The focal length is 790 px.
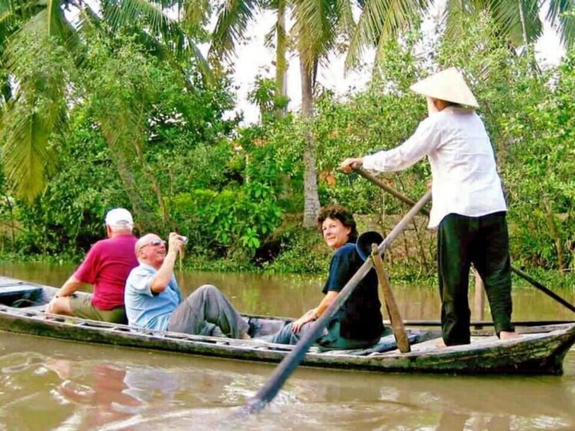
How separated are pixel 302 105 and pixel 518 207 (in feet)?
14.1

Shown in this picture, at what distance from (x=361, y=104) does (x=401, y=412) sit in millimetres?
6662

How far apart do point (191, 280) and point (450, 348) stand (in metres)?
7.84

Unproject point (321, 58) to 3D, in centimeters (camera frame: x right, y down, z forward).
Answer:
(55, -260, 1301)

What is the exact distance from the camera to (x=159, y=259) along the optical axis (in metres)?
5.84

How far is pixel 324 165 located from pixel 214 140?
3356 mm

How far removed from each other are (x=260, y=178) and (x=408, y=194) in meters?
4.41

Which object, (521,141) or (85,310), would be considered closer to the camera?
(85,310)

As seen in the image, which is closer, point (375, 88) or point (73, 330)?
point (73, 330)

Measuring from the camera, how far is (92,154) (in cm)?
1373

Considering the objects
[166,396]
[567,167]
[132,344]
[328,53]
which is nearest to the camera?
[166,396]

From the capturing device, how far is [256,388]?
16.1 ft

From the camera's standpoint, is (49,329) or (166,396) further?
(49,329)

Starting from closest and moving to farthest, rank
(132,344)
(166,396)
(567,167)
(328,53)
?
(166,396), (132,344), (567,167), (328,53)

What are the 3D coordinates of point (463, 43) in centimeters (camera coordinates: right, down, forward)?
(213, -209, 953)

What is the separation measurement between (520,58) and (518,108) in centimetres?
71

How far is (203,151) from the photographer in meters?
13.1

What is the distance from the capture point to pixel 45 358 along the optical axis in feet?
19.1

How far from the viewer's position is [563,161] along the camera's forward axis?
9.23 metres

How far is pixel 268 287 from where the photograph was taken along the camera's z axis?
1130 centimetres

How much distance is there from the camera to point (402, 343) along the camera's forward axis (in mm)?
4953

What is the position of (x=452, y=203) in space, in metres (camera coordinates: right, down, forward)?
(0.99, -0.07, 4.74)

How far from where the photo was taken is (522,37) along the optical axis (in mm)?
11595
